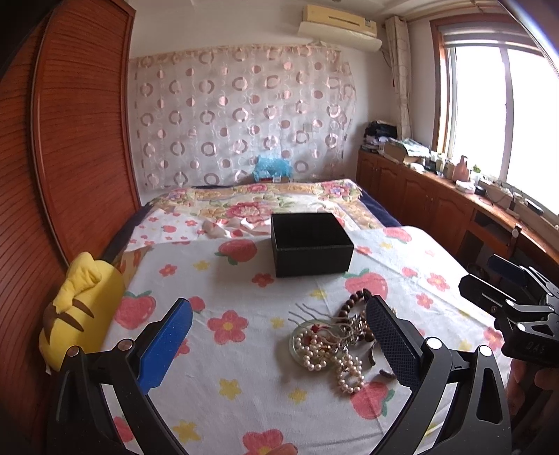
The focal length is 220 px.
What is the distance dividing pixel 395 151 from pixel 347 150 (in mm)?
645

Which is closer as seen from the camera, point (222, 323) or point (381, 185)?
point (222, 323)

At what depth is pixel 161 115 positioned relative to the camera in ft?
5.327

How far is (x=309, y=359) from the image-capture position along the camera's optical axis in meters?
0.214

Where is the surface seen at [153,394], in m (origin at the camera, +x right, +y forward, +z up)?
(-0.144, 0.165, -0.179)

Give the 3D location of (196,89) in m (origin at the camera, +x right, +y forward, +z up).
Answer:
(-0.790, 1.574, 1.408)

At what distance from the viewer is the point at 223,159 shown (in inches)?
78.88

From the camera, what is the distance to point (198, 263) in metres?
0.376

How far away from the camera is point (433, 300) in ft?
0.958

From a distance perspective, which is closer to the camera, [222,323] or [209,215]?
[222,323]

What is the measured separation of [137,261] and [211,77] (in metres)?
1.918

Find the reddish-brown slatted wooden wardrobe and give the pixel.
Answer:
(73, 139)

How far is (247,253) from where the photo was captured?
406 mm

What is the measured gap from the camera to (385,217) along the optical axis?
3.833ft

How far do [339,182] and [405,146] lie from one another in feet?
2.316

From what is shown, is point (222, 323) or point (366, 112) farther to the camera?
point (366, 112)

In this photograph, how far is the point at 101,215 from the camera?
2.491 ft

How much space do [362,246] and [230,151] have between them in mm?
1900
